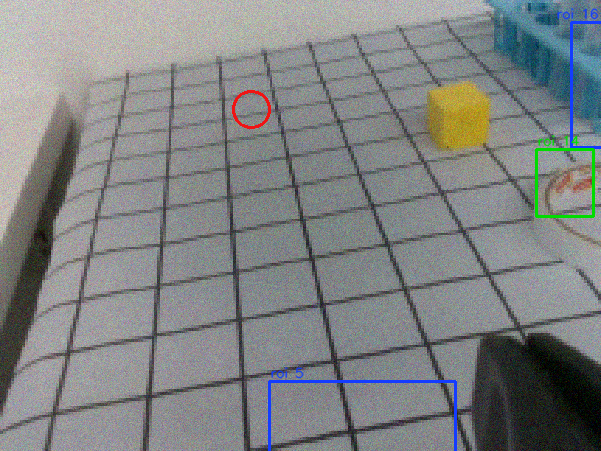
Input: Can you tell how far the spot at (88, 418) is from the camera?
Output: Around 0.308 meters.
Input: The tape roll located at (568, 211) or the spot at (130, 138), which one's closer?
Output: That would be the tape roll located at (568, 211).
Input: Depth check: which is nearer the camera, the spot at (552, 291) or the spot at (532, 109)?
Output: The spot at (552, 291) is in front.
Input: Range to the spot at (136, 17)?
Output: It's roughly 0.645 meters from the lens.
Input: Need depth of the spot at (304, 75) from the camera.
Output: Roughly 0.615 meters from the viewpoint.
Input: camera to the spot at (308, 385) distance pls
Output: Depth: 0.309 meters.
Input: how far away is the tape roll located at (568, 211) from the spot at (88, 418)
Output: Approximately 0.328 meters.
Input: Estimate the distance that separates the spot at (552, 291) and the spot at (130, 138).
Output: My estimate is 0.399 meters.
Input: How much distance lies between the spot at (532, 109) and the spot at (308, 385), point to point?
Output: It comes to 0.336 meters.
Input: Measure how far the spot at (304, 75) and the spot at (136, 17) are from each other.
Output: Looks like 0.204 meters.
